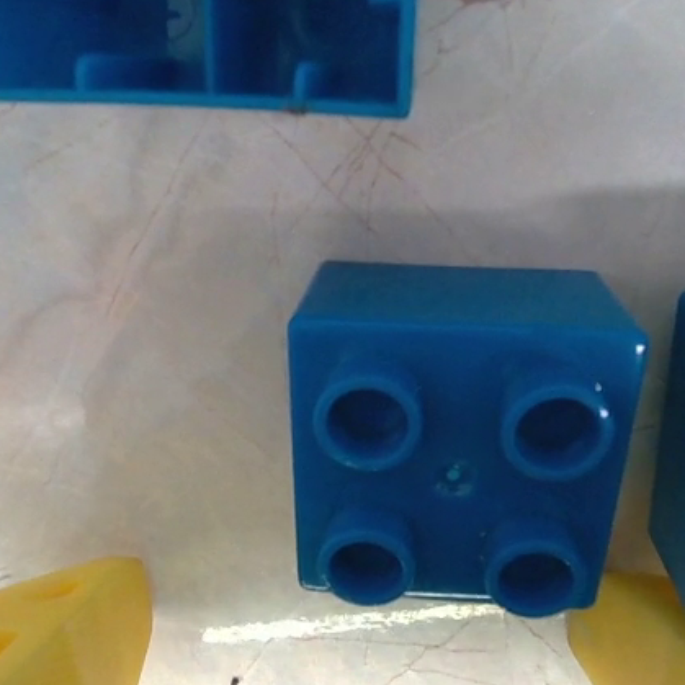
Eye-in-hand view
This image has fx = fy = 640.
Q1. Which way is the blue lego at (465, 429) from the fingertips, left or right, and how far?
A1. Right: 0.3 in

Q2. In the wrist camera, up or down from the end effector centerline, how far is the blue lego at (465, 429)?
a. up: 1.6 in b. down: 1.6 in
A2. a.

